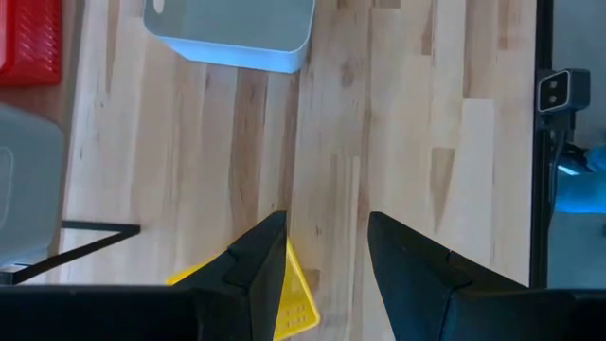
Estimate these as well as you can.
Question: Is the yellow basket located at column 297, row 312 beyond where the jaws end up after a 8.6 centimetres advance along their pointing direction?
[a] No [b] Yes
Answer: [b]

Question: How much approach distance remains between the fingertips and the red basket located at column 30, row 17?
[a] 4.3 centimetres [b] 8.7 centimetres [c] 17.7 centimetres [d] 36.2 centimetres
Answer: [c]

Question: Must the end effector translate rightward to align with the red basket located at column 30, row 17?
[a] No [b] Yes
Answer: [a]

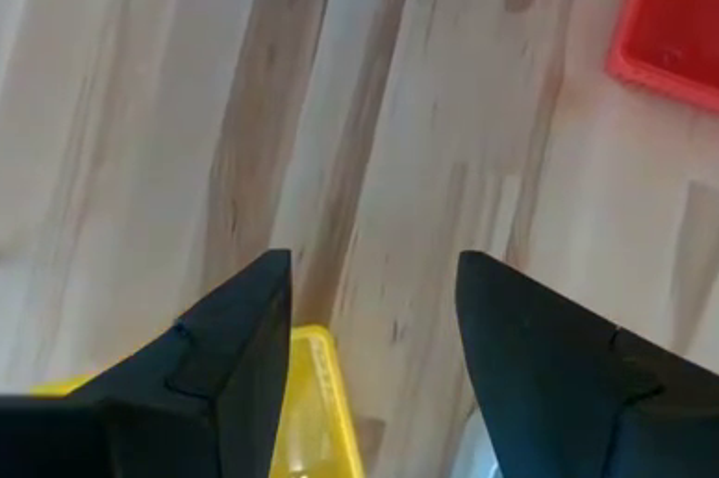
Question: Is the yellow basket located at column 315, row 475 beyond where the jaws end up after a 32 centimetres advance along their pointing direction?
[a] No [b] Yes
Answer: [a]

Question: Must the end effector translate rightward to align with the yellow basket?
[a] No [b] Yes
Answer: [a]

